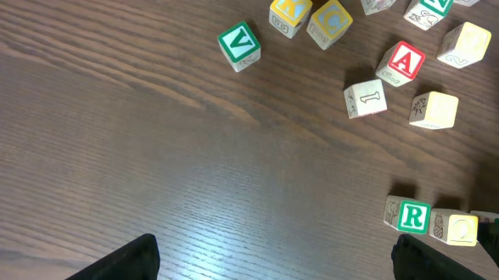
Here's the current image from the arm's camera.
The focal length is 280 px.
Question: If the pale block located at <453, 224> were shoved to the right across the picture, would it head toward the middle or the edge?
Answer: the edge

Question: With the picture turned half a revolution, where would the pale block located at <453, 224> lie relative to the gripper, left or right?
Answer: left

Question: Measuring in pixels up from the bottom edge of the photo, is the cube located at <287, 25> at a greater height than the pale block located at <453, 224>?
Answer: yes

